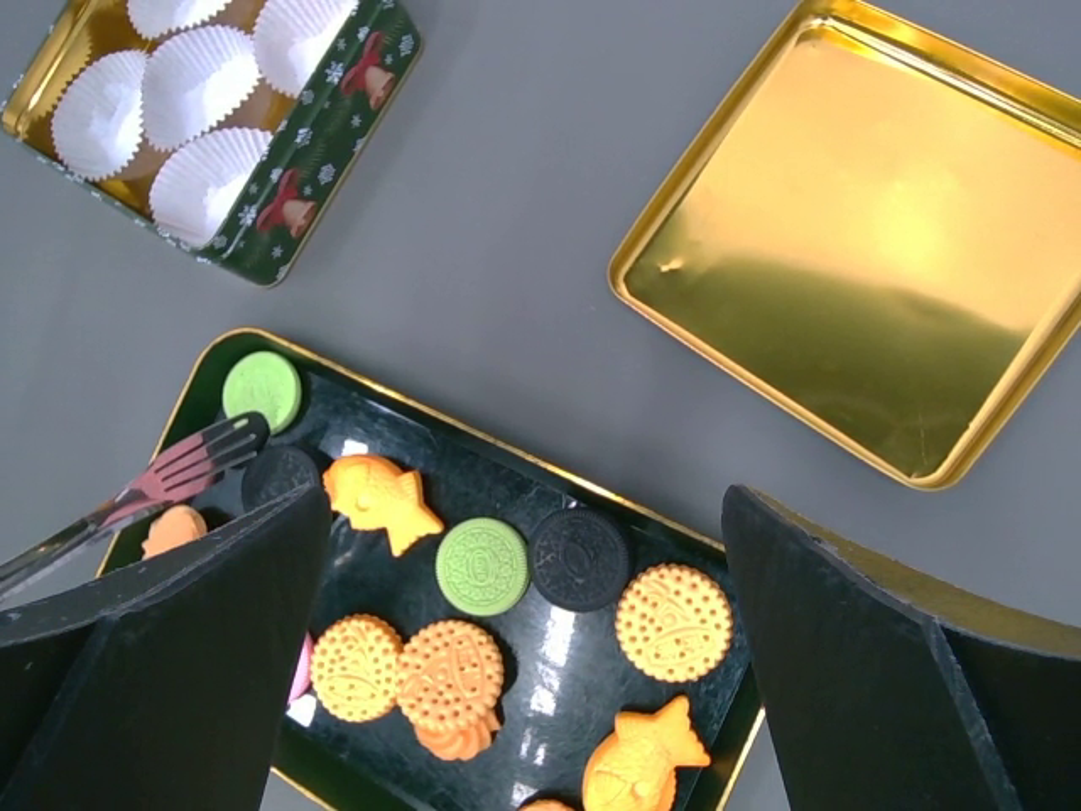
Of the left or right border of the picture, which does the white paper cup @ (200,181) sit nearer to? left
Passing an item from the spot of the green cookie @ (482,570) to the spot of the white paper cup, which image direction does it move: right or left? left
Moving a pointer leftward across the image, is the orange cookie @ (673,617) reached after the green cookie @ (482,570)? no
